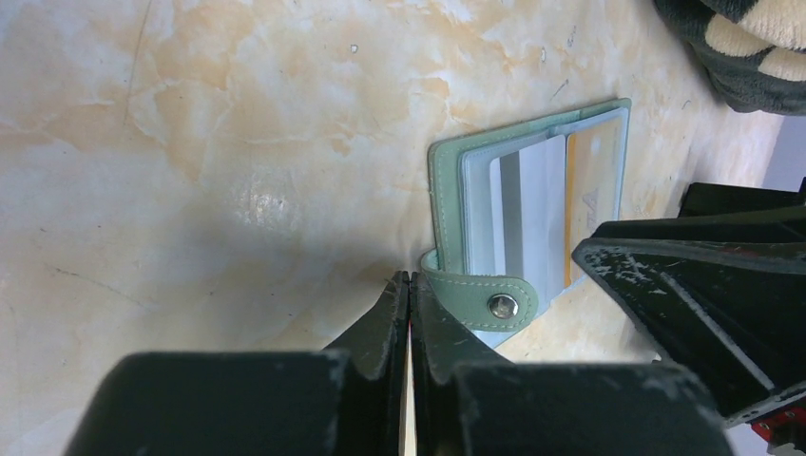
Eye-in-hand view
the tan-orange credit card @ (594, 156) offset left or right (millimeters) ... right by 102
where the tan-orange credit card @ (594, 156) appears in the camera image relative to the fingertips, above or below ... above
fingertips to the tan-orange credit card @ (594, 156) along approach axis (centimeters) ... 9.4
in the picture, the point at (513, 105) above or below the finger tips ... above
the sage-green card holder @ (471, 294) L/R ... right
